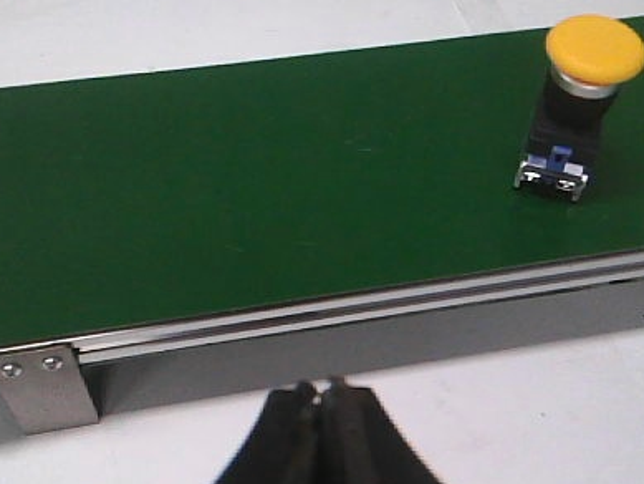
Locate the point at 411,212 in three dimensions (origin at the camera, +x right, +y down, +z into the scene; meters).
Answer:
(0.040, -0.013, 0.362)

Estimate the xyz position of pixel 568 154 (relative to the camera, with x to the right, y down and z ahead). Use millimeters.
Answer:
(106, -37, 349)

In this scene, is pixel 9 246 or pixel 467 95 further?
pixel 467 95

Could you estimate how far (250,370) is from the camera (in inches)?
15.36

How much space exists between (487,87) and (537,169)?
7.7 centimetres

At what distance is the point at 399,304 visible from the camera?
13.64 inches

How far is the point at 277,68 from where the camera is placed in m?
0.42

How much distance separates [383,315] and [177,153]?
0.12m

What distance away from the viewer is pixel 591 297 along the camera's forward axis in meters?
0.42

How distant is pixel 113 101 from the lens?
399mm

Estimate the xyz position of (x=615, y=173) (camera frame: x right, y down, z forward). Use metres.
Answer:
(0.136, -0.032, 0.379)

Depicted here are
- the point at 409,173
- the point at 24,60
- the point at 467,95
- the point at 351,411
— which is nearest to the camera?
the point at 351,411

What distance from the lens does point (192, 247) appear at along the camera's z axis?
347 mm

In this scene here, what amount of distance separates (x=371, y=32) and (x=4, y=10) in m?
0.24

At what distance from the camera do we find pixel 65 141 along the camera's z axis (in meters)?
0.38

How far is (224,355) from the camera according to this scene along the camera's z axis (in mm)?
395

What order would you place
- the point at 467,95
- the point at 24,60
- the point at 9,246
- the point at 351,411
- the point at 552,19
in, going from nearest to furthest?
1. the point at 351,411
2. the point at 9,246
3. the point at 467,95
4. the point at 24,60
5. the point at 552,19

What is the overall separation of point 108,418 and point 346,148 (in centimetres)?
16.7

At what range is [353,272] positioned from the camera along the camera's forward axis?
34.1cm

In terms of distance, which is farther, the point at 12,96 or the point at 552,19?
the point at 552,19

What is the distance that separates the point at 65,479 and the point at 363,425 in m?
0.29

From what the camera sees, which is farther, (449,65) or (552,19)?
(552,19)
